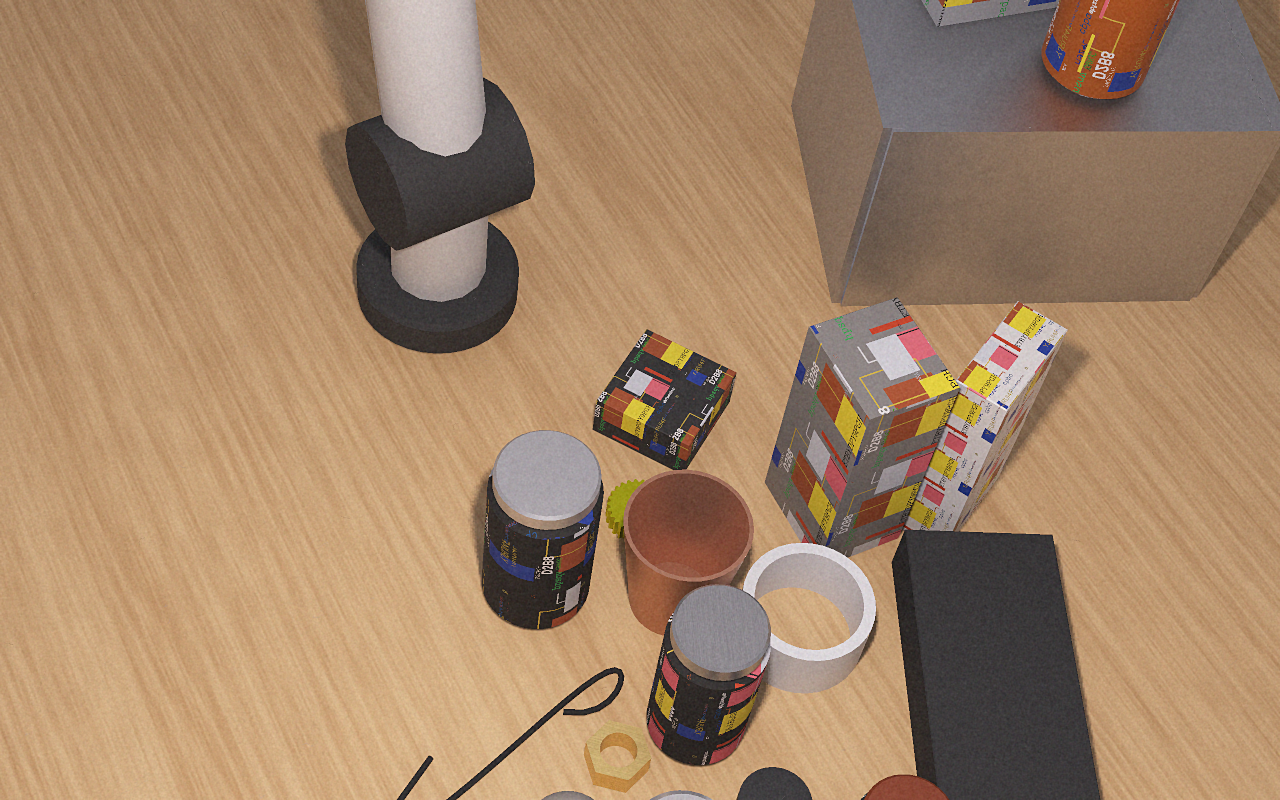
Could you tell me how far apart the jar at x=541, y=528 and pixel x=1125, y=248 really are? (Unit: cm) Roughly is fine. Return JSON.
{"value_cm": 57}
Could you tell me how far apart the box at x=664, y=401 and pixel x=1244, y=185 really are? (Unit: cm) Roughly is fine. Return JSON.
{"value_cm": 48}
Could you tell me how far apart pixel x=123, y=651 and pixel x=875, y=465 really are? (Unit: cm) Roughly is fine. Return JSON.
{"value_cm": 52}
